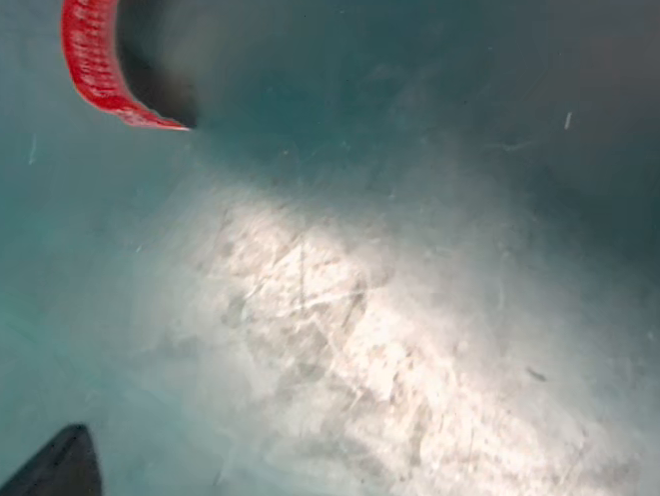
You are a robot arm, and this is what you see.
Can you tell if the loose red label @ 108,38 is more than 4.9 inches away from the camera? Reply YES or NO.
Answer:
YES
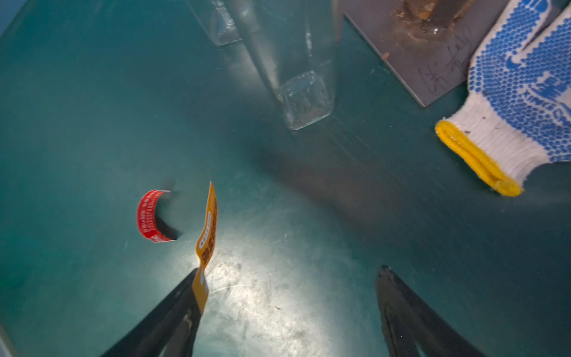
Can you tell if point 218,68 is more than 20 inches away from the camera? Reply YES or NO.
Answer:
NO
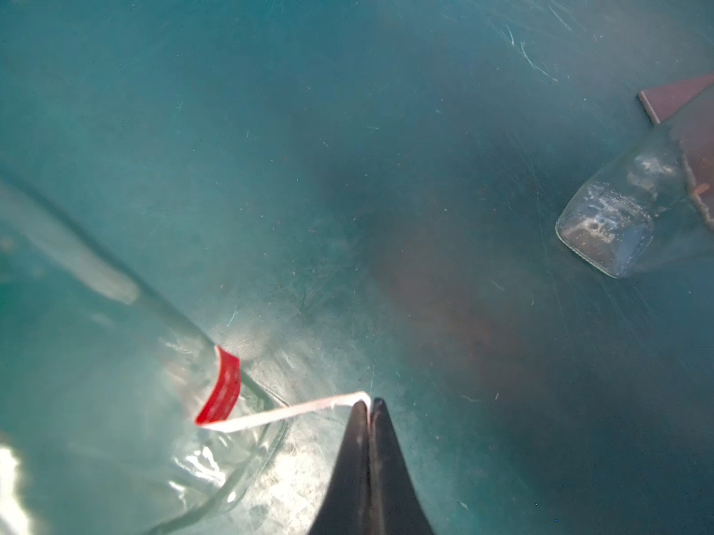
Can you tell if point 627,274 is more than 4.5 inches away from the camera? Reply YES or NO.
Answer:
YES
